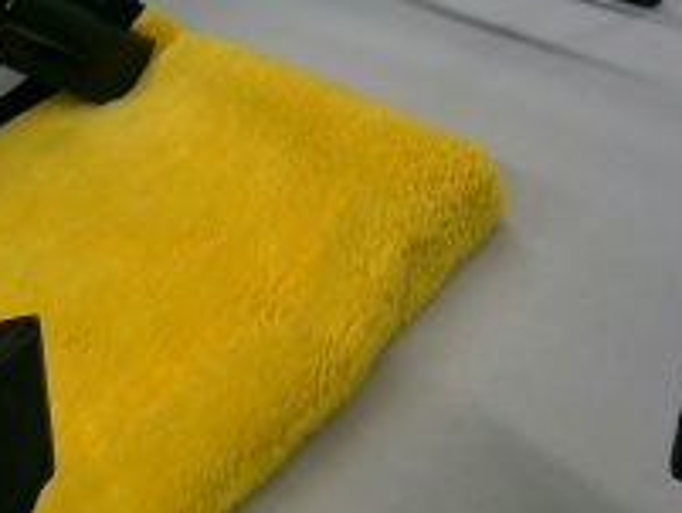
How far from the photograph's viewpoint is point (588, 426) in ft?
0.466

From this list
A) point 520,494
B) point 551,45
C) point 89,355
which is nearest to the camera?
point 520,494

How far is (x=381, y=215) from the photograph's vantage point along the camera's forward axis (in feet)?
0.523

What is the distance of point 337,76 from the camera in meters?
0.220

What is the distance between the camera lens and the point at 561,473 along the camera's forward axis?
5.41 inches

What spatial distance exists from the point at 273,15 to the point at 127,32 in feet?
0.174

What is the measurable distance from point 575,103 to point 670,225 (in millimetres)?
44

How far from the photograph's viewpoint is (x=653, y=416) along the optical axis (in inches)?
5.55

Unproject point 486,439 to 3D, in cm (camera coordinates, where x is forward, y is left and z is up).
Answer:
(14.4, -2.8, -3.6)

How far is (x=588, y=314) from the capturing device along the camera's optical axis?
157mm

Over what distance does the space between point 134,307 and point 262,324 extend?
32mm

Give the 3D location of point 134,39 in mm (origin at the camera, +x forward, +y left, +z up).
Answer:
(211, 60, 62)

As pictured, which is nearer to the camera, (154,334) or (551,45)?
(154,334)

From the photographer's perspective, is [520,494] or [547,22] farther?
[547,22]

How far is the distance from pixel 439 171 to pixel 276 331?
0.160 ft

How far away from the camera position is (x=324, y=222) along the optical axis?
0.546ft

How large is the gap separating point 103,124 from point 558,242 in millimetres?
125

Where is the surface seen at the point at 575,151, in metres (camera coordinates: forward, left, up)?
(0.185, -0.056, 0.025)

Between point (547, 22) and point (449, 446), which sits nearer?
point (449, 446)

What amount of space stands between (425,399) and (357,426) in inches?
0.59

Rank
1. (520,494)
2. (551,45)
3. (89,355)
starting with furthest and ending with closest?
(551,45), (89,355), (520,494)

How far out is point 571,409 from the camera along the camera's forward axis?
0.475 feet

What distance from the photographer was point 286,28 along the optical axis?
9.44 inches
